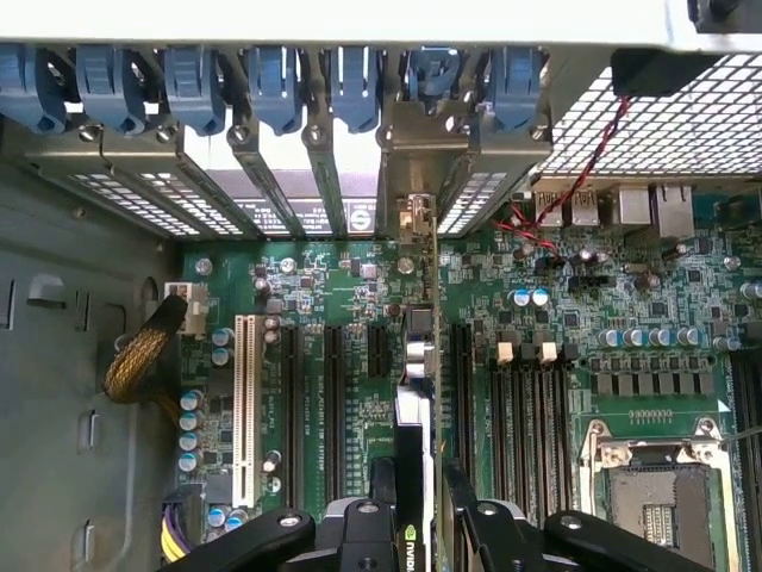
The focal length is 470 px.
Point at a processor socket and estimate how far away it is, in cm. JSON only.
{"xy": [648, 489], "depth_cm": 22.5}
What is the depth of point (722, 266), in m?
0.242
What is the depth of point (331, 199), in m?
0.174
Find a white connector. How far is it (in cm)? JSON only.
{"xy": [245, 404], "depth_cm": 21.7}
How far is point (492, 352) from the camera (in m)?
0.232
